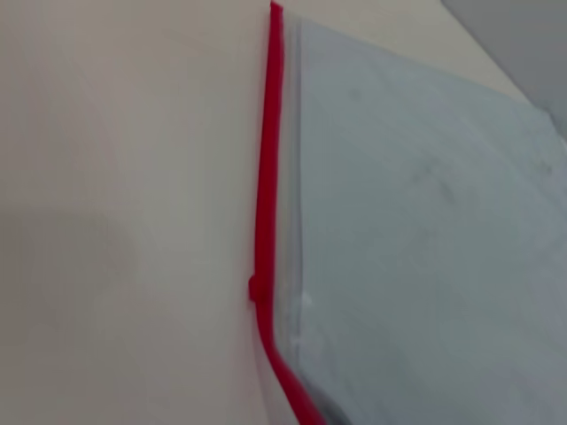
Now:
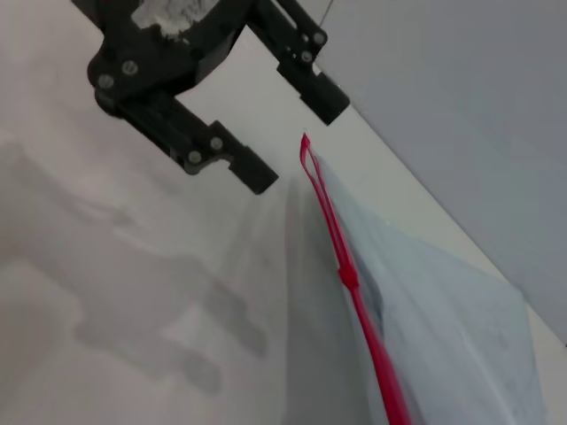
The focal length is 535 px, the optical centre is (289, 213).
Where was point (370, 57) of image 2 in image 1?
out of view
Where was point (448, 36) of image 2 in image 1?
out of view
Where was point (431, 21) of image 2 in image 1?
out of view
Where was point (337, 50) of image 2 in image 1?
out of view
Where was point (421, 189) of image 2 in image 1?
[457, 34]
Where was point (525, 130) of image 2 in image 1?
out of view
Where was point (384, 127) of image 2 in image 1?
out of view
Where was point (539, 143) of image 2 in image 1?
out of view
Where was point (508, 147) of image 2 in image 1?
out of view
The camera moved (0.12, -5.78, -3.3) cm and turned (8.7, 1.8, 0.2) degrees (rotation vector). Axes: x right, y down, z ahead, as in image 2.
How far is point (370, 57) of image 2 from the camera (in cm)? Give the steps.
In image 1: out of view, so can't triangulate
Depth ≈ 54.1 cm
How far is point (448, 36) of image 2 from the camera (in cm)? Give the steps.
In image 1: out of view, so can't triangulate
Depth ≈ 47.1 cm
